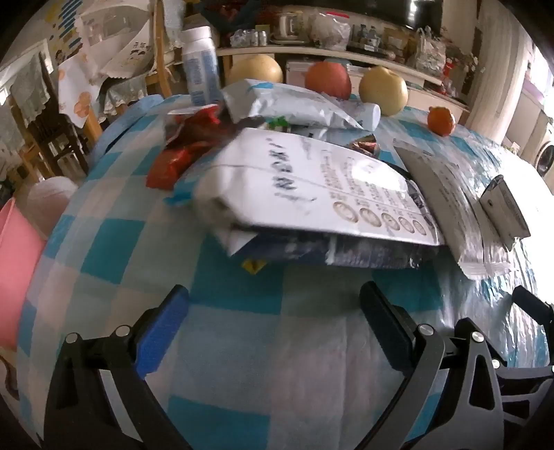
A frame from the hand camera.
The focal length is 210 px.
> Does the camera see the surface at (394,354) at a greater distance than the surface at (380,202)? Write 1 for yes and 0 for no.
0
> Depth estimate for the surface at (210,301), please. (Unit: cm)
11.3 centimeters
> Compare the depth of the surface at (430,138) and the surface at (433,282); which is closer to the camera?
The surface at (433,282)
> What's the distance to the surface at (194,345) from the camera position (cm)?
9.7 centimeters
> I'm wondering how far the surface at (210,301) is from the surface at (433,282). (Unit: cm)
14.8 centimeters
> What's the depth to the surface at (176,180) (cm)?
15.7 centimeters
